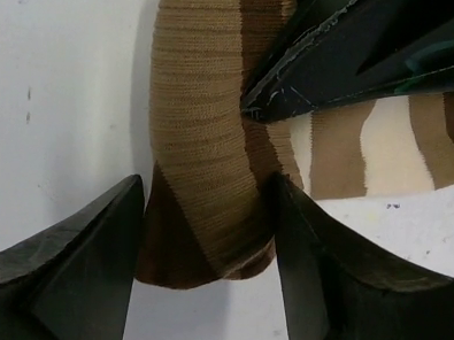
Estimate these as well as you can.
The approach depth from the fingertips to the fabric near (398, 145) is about 3.3 centimetres.
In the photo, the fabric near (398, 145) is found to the right of the gripper.
